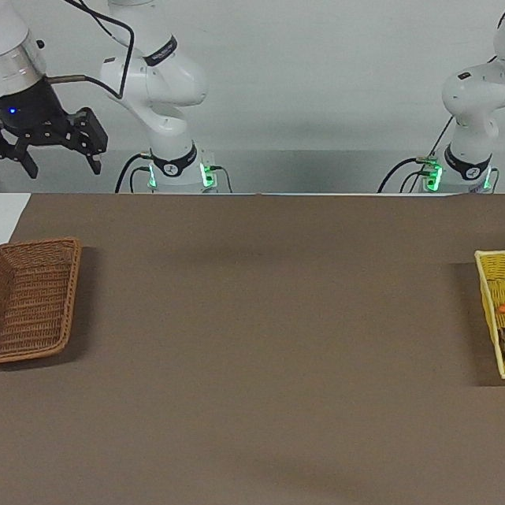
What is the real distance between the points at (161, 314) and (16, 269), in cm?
35.2
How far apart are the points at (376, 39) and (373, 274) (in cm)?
89.5
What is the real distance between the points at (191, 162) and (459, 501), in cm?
103.4
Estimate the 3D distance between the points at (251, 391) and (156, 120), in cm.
72.0
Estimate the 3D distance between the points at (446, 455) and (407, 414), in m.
0.096
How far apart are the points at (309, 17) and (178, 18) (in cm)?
40.5
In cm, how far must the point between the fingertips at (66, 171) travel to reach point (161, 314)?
39.1
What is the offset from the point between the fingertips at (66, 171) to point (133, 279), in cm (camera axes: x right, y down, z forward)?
-3.5, 15.7, 36.6
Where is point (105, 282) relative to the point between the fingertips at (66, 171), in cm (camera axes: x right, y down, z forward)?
-9.5, 16.4, 35.8
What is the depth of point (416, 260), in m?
1.125
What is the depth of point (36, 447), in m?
0.862
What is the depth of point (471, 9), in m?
1.484
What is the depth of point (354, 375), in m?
0.951
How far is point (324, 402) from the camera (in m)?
0.917
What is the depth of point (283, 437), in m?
0.878
